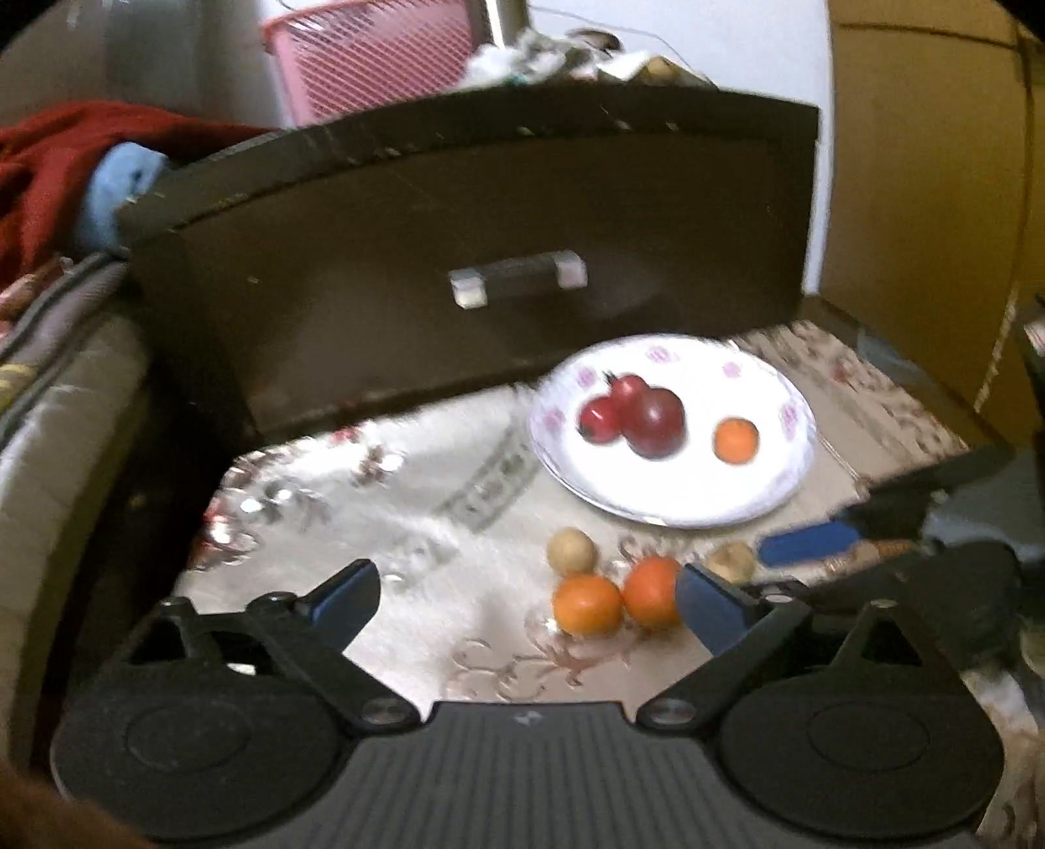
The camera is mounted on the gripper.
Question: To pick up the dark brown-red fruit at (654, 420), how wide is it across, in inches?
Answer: 1.6 inches

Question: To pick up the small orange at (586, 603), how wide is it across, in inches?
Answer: 1.2 inches

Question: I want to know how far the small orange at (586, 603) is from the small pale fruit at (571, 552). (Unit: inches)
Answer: 1.3 inches

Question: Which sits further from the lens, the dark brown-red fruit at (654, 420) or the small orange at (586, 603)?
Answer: The dark brown-red fruit

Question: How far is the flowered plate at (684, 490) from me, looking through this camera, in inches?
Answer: 10.9 inches

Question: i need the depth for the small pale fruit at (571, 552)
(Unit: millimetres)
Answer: 240 millimetres

